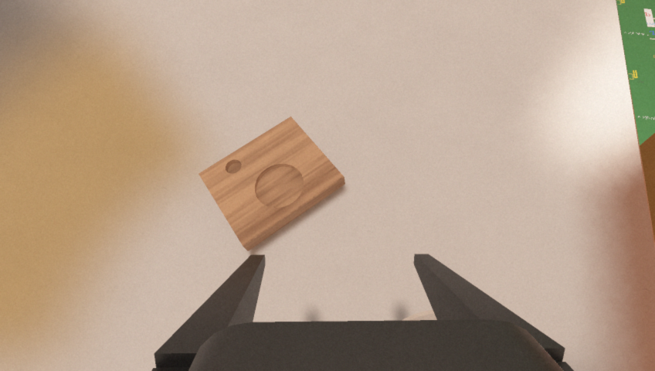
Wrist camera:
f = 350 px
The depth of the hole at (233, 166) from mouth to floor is 0.5 cm.
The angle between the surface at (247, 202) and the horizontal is 0 degrees.
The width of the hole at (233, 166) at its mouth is 1.1 cm.
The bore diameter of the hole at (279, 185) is 3.3 cm.
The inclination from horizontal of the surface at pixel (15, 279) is 0 degrees.
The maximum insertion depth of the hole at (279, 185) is 0.4 cm.
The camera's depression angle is 61 degrees.
